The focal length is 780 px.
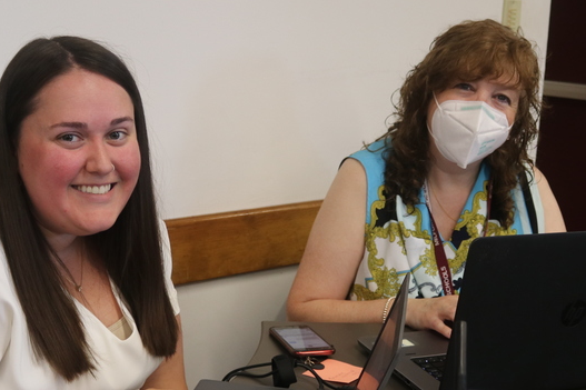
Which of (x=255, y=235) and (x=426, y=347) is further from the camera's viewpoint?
(x=255, y=235)

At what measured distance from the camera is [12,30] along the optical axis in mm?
1734

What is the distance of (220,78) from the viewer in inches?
82.0

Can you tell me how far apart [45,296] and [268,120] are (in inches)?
45.5

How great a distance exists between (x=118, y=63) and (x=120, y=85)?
4cm

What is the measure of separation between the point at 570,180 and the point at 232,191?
2.18m

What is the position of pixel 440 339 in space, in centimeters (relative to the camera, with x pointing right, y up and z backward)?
(28, -28, -148)

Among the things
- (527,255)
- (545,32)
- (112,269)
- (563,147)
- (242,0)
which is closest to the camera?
(527,255)

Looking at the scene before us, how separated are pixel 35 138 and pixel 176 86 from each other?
0.84 meters

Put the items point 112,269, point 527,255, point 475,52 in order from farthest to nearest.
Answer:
point 475,52, point 112,269, point 527,255

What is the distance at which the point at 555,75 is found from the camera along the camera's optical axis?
150 inches

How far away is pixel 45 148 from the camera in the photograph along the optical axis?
118 cm

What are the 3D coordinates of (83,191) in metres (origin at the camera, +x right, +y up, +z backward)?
(-0.33, 0.00, -1.21)

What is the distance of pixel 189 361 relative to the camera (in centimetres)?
218

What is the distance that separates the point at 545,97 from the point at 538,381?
9.62ft

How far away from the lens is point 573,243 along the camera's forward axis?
1.10 metres

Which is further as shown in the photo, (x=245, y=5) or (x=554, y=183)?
(x=554, y=183)

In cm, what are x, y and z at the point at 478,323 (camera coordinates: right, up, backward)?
(26, -18, -109)

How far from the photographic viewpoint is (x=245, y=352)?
2319 millimetres

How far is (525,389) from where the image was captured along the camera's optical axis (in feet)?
3.92

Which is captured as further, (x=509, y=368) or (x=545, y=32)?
(x=545, y=32)

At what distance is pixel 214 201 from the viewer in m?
2.14

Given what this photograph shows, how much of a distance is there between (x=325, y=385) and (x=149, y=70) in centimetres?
101
